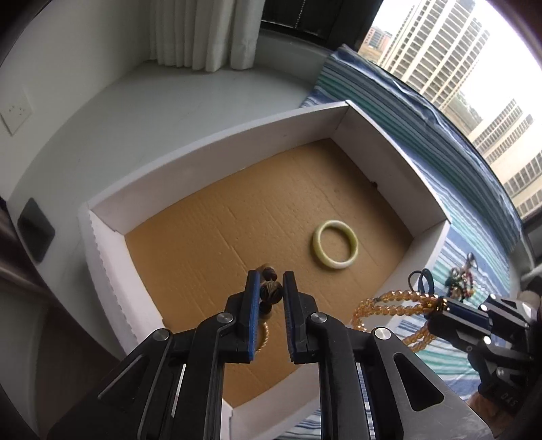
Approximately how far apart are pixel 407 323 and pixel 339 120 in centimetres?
40.7

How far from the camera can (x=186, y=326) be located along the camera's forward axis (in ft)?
0.741

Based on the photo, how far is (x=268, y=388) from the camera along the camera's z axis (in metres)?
0.211

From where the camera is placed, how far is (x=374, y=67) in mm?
426

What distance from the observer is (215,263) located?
266 millimetres

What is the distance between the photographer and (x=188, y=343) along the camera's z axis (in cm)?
6.5

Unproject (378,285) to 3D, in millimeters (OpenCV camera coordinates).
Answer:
(179, 99, 298)

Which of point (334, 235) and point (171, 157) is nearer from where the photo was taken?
point (171, 157)

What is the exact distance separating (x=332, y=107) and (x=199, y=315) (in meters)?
0.386

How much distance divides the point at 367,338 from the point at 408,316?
0.328 meters

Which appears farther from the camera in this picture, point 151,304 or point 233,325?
point 151,304

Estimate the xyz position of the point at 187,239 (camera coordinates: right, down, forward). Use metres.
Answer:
(-0.112, 0.021, 0.271)

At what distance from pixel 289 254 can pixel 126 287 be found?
213mm

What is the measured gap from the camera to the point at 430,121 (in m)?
0.418

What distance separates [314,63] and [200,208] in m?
0.517

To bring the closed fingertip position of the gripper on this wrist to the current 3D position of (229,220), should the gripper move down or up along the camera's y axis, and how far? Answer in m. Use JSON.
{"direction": "up", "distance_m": 0.041}

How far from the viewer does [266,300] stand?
0.393 ft

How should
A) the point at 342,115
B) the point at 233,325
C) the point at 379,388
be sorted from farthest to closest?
the point at 342,115 → the point at 233,325 → the point at 379,388

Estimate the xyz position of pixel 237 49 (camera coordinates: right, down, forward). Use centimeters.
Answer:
(-8.7, -49.0, 42.9)

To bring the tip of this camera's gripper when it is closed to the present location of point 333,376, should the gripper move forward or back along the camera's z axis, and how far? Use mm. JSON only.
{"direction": "back", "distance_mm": 82}

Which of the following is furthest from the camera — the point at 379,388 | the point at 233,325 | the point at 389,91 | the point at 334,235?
the point at 389,91

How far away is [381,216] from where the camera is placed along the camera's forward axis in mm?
356

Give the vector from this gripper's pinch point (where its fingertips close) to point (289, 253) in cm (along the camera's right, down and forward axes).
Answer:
(2.9, 0.6, 16.1)

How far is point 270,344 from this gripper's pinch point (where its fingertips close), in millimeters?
159

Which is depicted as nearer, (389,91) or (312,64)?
(389,91)

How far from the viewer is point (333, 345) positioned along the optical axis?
0.062m

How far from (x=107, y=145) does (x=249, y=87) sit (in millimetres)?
369
